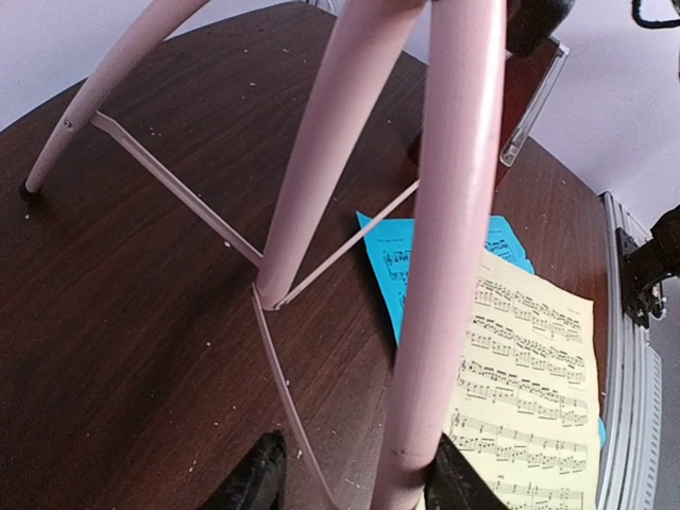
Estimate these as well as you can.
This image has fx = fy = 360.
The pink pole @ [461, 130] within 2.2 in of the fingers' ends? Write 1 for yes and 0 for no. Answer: 0
